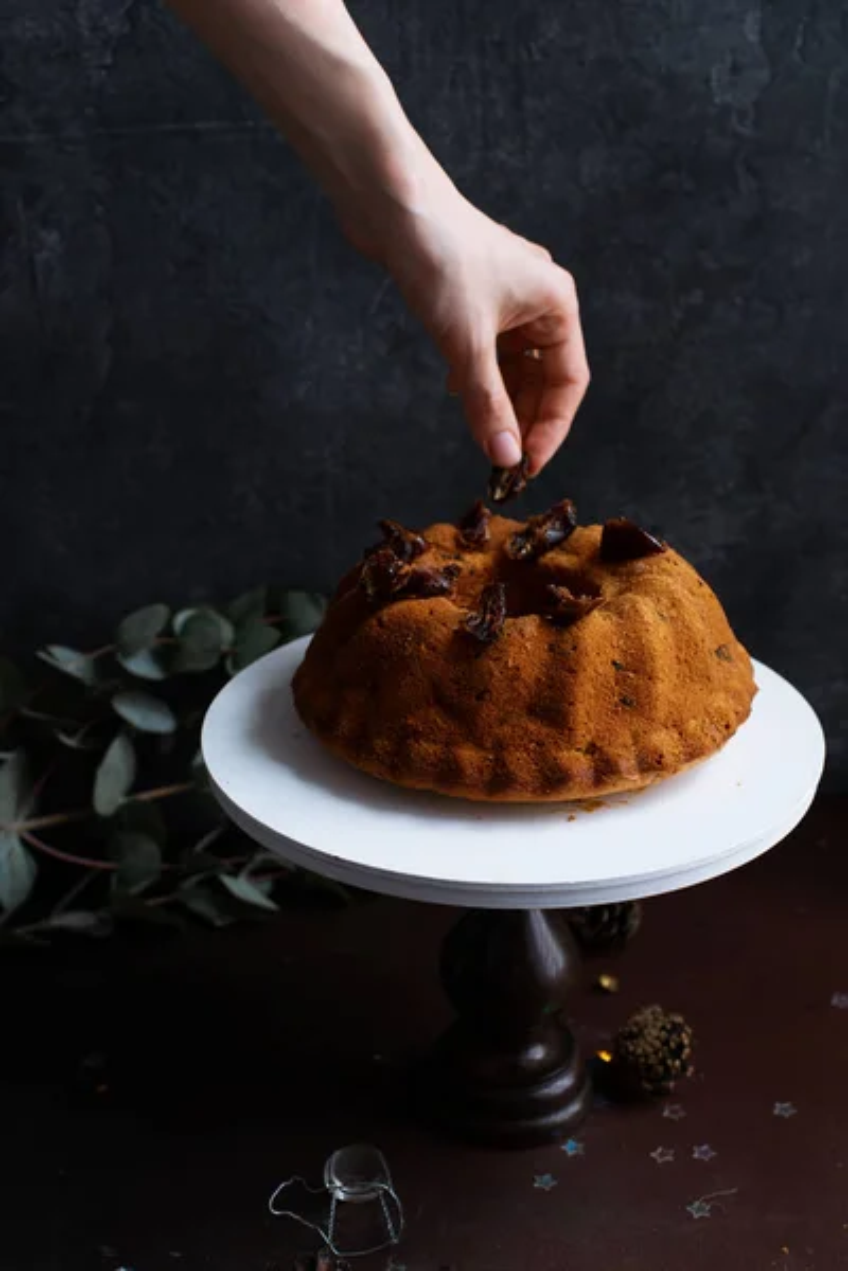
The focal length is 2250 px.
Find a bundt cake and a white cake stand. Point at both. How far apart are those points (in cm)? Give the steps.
Bundt cake: pixel (522, 661), depth ≈ 106.4 cm
White cake stand: pixel (507, 873), depth ≈ 100.3 cm
Difference across the image ≈ 9.4 cm
Depth difference = 106.4 - 100.3 = 6.1 cm
Straight-line distance = sqrt(difference across the image^2 + depth difference^2) = sqrt(9.4^2 + 6.1^2) = 11.2 cm
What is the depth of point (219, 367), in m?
1.36
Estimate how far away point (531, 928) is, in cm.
115.9
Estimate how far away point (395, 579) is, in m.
1.10
